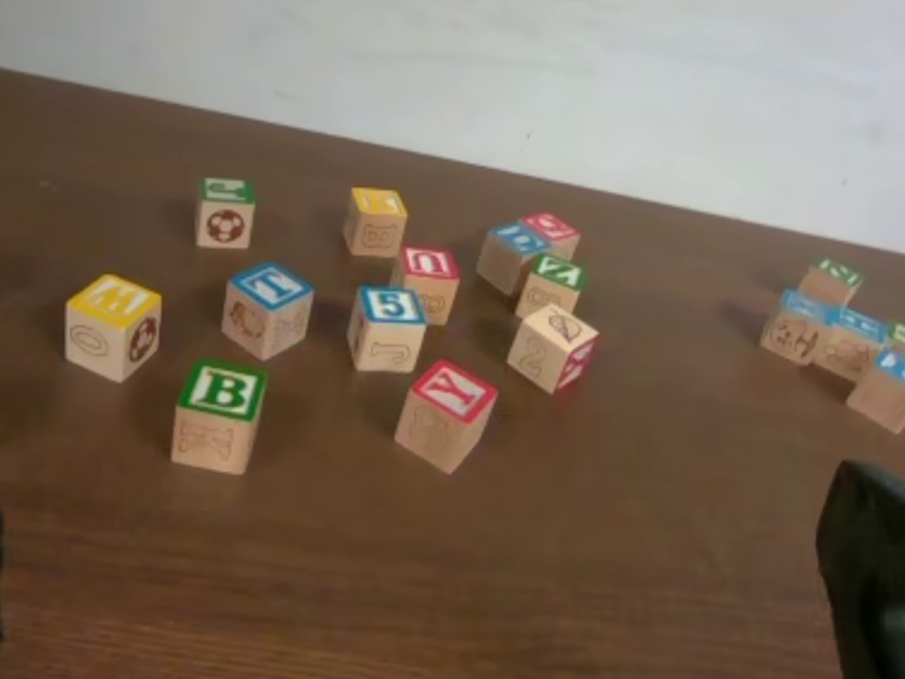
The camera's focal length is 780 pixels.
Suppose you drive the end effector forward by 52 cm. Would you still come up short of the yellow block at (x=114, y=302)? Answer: Nope.
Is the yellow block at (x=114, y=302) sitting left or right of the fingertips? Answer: left
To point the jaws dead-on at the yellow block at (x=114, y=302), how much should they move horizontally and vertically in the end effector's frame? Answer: Left by 11.9 cm, then down by 9.9 cm.
